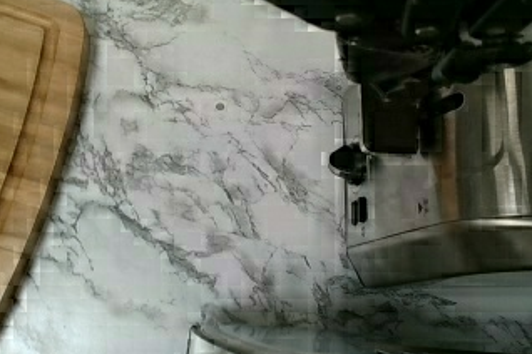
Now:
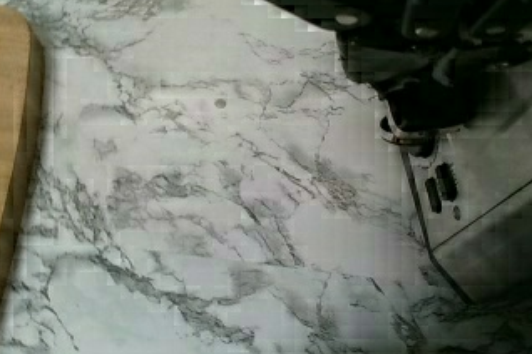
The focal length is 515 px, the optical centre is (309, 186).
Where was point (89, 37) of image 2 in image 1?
[126, 33]
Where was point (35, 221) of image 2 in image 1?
[72, 173]
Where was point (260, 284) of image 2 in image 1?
[226, 247]
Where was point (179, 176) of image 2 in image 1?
[181, 158]
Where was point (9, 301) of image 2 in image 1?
[48, 228]
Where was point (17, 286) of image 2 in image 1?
[55, 218]
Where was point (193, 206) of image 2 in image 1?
[187, 182]
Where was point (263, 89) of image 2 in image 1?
[254, 100]
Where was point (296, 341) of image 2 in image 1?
[244, 289]
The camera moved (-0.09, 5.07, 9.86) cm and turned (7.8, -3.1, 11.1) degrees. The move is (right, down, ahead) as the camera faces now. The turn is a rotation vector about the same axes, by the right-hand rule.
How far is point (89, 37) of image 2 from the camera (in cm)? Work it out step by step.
Same point in image 1: (126, 33)
Lens distortion: small
Without the rotation = (126, 33) rotated by (-7.8, 3.1, -11.1) degrees = (143, 142)
Disparity in y = 142 - 37 = 105 px
Pixels from centre = 142 - 186 = -44 px
Depth = (focal length × move down - pixels from centre × move ahead) / disparity = (515 × 5.07 - (-44) × 9.86) / 105 = (2611.05 - (-433.84)) / 105 = 3044.89 / 105 = 29.0 cm
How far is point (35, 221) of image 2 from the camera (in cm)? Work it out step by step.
Same point in image 1: (72, 173)
Lens distortion: small
Without the rotation = (72, 173) rotated by (-7.8, 3.1, -11.1) degrees = (111, 285)
Disparity in x = 111 - 35 = 76 px
Pixels from centre = 111 - 309 = -198 px
Depth = (focal length × move right - pixels from centre × move ahead) / disparity = (515 × (-0.09) - (-198) × 9.86) / 76 = (-46.35 - (-1952.28)) / 76 = 1905.93 / 76 = 25.1 cm
